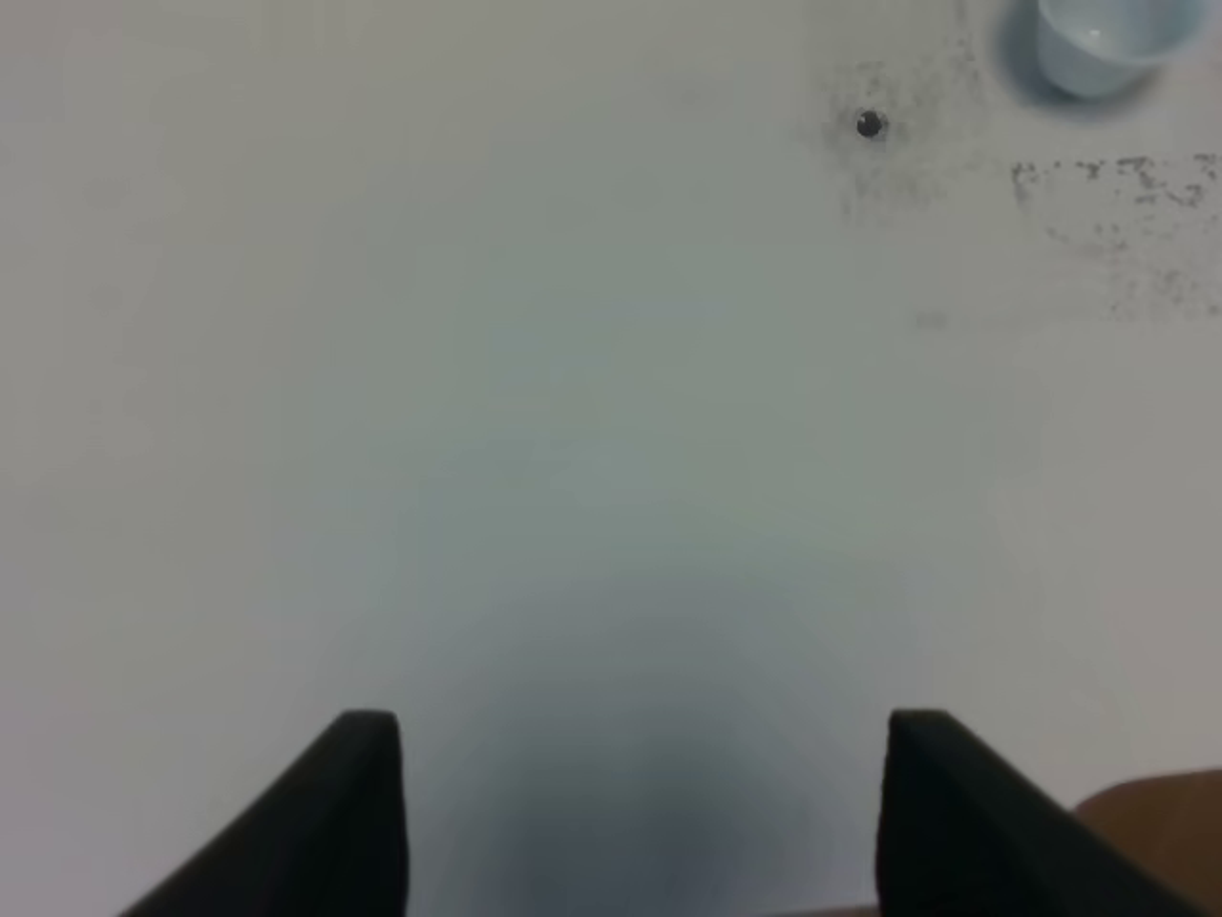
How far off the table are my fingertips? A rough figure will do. Roughly 224 millimeters.
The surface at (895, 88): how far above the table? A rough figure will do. Roughly 0 millimeters.
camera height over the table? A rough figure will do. Roughly 351 millimeters.
